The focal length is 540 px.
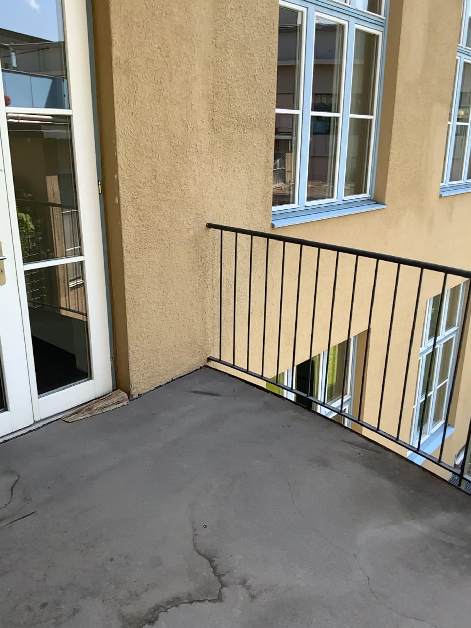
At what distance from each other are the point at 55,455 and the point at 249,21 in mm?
2884

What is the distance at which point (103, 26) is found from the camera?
279cm

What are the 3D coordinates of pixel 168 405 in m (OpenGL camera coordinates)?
(-0.41, -0.56, -3.31)

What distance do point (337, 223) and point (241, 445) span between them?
2713 mm

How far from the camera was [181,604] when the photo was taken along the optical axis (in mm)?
1900

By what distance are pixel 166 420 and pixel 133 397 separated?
1.22 ft

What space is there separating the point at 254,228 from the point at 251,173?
392mm

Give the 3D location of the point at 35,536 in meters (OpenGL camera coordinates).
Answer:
(-0.83, -0.92, -2.23)

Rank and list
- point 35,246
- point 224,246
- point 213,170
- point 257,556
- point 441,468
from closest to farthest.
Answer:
point 257,556 < point 441,468 < point 35,246 < point 213,170 < point 224,246

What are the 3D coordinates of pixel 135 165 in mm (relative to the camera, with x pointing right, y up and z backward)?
(-561, 837, -3019)

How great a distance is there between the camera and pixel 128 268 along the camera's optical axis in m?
3.17

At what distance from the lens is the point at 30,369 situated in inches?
117

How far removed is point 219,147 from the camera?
11.4ft

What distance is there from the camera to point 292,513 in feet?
7.78

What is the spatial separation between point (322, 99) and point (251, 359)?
2.45 metres

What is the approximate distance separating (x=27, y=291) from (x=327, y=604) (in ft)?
6.80

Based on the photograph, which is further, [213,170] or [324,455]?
[213,170]

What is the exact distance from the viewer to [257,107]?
368 cm

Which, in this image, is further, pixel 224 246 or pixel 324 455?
pixel 224 246

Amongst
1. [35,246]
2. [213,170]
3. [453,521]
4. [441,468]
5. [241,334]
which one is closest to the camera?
[453,521]

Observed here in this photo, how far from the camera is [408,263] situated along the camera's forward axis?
263cm

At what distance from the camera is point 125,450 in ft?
9.28

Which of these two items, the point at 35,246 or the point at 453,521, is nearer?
the point at 453,521
